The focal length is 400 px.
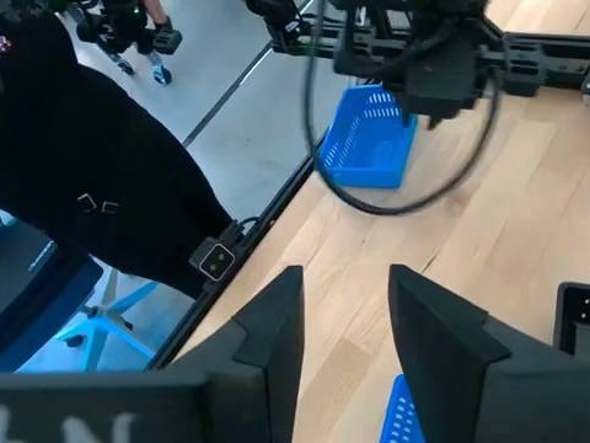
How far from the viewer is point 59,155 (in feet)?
2.625

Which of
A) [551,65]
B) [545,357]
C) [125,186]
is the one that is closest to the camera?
[545,357]

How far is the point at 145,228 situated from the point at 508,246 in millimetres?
810

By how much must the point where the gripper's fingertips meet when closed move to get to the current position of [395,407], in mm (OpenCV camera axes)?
(74, 149, 245)

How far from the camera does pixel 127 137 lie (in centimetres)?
90.3

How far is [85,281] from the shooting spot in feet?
4.409

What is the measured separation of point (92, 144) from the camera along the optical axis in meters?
0.840

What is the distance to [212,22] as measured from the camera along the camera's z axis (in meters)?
3.145

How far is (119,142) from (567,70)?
32.71 inches

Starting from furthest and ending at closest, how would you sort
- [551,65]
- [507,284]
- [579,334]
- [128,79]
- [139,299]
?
[128,79] > [139,299] > [551,65] > [507,284] > [579,334]

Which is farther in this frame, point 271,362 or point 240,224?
point 240,224

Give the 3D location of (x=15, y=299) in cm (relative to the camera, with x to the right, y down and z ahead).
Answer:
(-82.8, 23.2, 121.3)

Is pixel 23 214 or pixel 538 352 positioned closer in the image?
pixel 538 352

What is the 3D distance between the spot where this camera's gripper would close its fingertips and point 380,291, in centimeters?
36.9

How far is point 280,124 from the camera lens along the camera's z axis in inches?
82.07

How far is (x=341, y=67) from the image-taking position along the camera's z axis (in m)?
0.356

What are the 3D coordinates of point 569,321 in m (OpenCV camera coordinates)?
(0.235, 0.086, 0.328)

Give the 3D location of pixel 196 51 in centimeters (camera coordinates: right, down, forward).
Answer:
(-73.5, -127.0, 300.3)

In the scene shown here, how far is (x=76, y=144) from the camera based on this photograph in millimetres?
817

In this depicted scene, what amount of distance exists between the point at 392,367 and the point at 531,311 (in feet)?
0.485

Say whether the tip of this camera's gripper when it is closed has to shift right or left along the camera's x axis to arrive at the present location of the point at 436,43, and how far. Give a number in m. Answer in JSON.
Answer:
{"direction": "right", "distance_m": 0.096}

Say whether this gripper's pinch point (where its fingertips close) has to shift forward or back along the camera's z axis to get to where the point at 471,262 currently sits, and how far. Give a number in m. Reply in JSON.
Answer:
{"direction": "forward", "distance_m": 0.321}

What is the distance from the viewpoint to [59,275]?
1274mm

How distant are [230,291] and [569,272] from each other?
408 mm

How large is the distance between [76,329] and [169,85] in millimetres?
1847

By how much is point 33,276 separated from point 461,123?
126.3 cm
